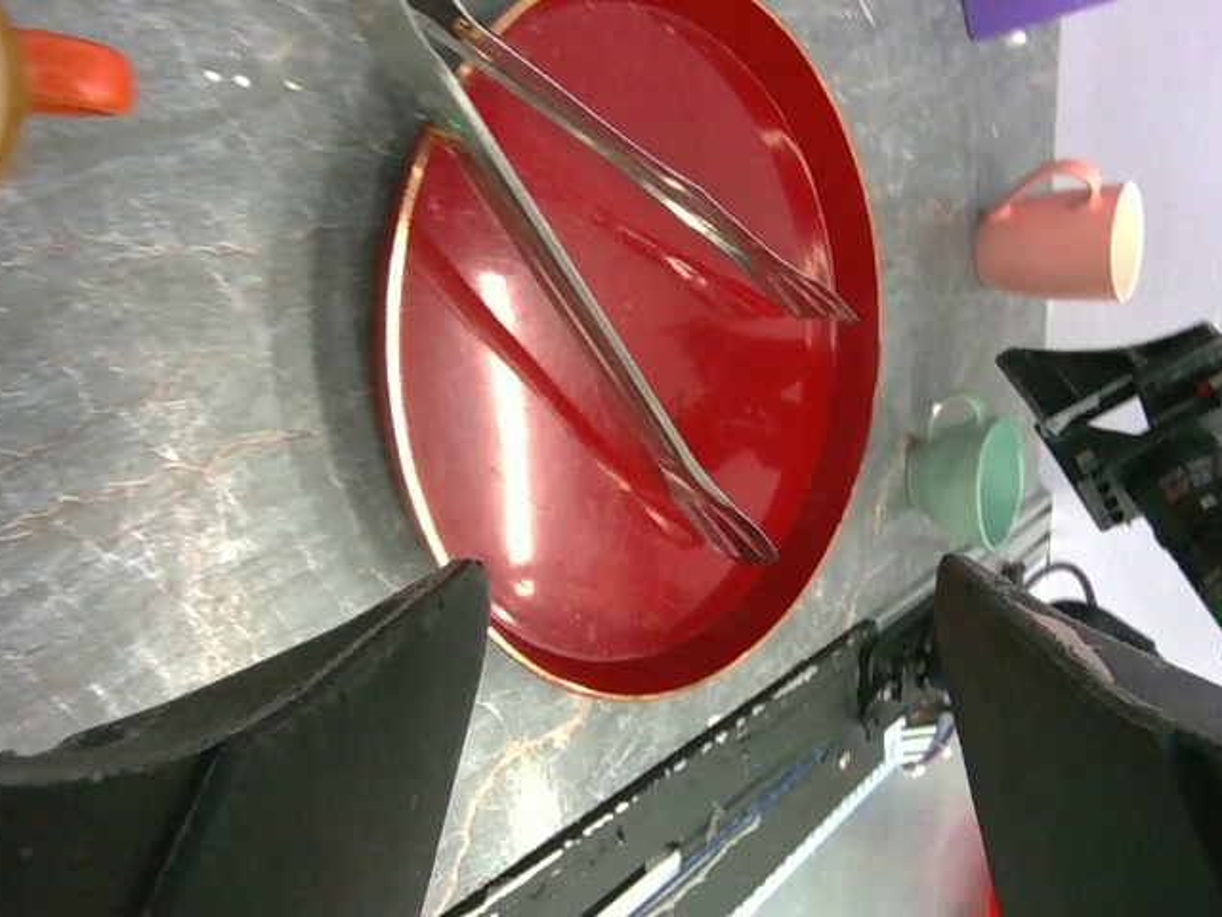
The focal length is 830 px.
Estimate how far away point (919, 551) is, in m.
0.614
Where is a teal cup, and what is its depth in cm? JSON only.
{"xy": [965, 459], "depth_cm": 54.3}
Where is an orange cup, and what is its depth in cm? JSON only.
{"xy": [1056, 237], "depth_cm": 57.8}
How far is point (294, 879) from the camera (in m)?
0.079
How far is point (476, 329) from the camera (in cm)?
28.8
